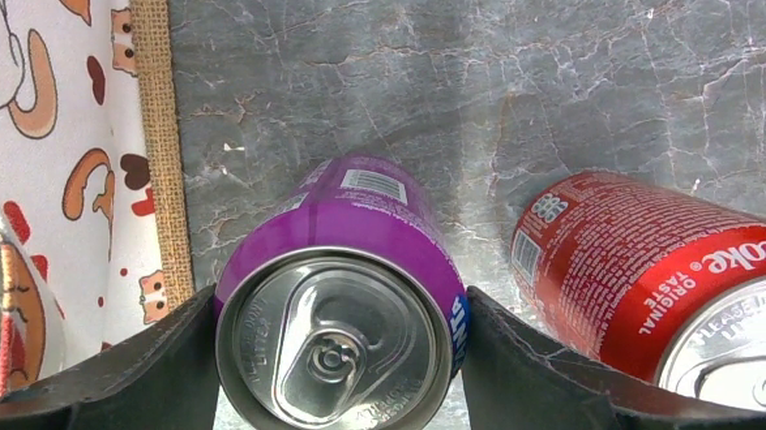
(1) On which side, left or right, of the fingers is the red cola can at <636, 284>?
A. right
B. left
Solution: A. right
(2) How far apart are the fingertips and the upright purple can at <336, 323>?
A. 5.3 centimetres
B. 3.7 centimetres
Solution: B. 3.7 centimetres
